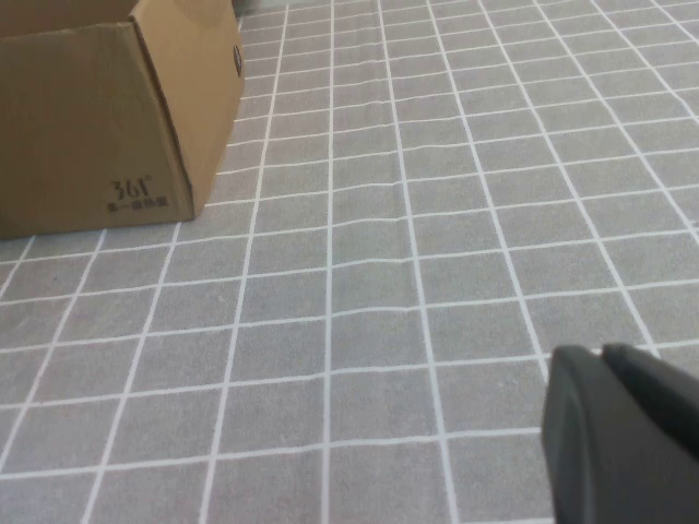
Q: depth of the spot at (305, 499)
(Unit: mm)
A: about 256 millimeters
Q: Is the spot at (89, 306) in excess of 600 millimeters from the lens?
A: no
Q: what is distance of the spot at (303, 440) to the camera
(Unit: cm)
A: about 27.8 centimeters
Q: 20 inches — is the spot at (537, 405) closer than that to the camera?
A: yes
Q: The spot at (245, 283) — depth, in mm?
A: about 363 millimeters
